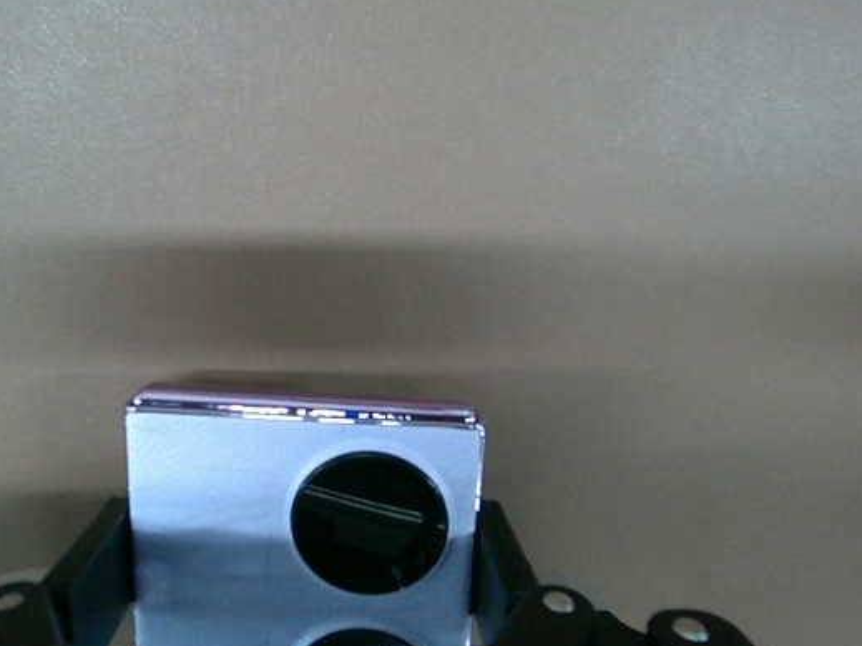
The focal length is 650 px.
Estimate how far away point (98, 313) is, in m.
0.156
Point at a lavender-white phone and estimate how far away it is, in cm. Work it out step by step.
Pixel: (308, 540)
Edge pixels: (133, 527), (474, 527)
Apparent size = 474 − 133 = 341 px
Actual size ≈ 7.1 cm
Distance = focal length × actual size / apparent size = 650 × 7.1 / 341 = 13.5 cm
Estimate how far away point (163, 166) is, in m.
0.153
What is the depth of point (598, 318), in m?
0.182
